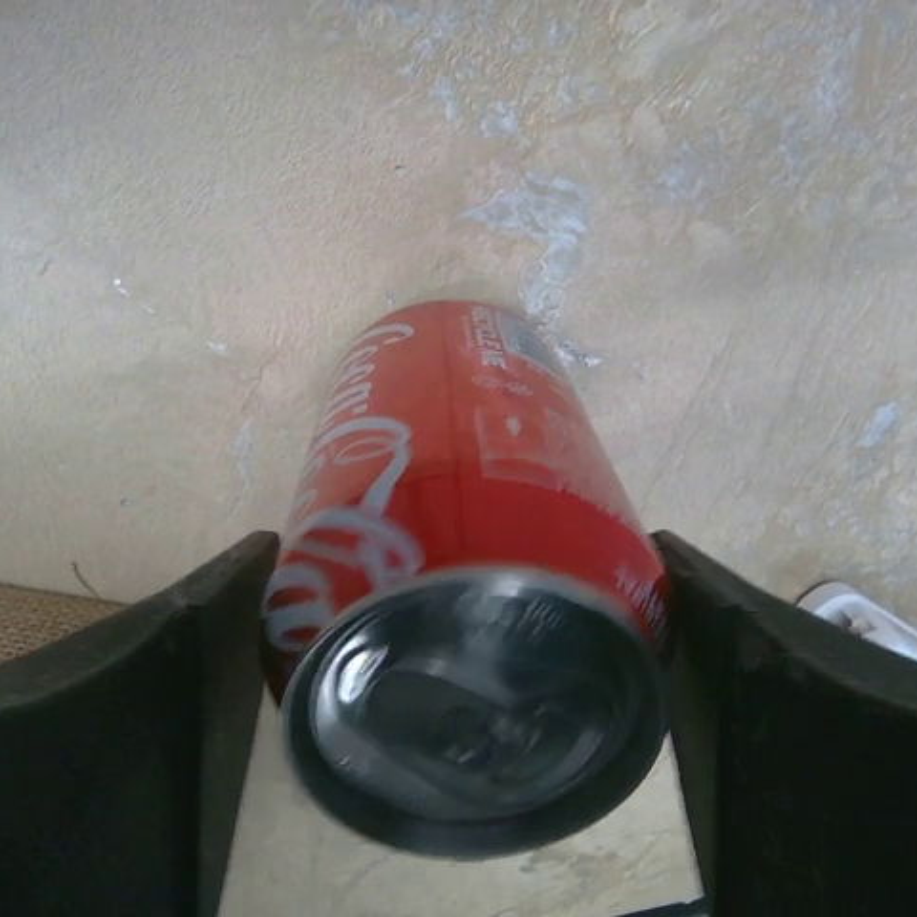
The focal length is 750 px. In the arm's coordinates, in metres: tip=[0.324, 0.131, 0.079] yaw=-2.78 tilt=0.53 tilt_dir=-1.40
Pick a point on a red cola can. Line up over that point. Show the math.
Red cola can: at (463, 616)
Spot straight below the gripper: (463, 548)
Offset right in the image ≈ -0.005 m
Offset up in the image ≈ 0.014 m (measured in the arm's xy plane; from this camera angle, the point appears below the landing spot)
Image right, in the arm's axes = (cos(yaw), sin(yaw)) = (cos(-2.78), sin(-2.78)) = (-0.935, -0.354)
Image up, in the arm's axes = (-sin(yaw), cos(yaw)) = (0.354, -0.935)
Move = offset right × image right + offset up × image up = -0.005 × (-0.935, -0.354) + 0.014 × (0.354, -0.935) = (0.010, -0.011) m
Goal = tip + move = (0.324, 0.131) + (0.010, -0.011) = (0.334, 0.120) m
Distance to move = √(0.010² + (-0.011)²) = 0.015 m
Lined up before moving (within 0.02 m)? 0.015 < 0.02, so yes
